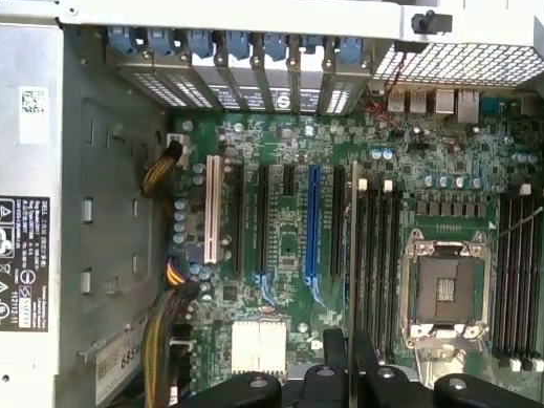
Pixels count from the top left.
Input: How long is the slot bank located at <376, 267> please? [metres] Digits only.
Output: 0.135
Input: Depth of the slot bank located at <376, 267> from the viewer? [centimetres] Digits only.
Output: 34.7
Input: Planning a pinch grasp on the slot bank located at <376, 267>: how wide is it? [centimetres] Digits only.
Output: 3.6
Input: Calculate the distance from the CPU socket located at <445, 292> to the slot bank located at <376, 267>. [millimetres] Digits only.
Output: 64
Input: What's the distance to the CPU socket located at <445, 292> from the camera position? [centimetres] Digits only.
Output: 35.1
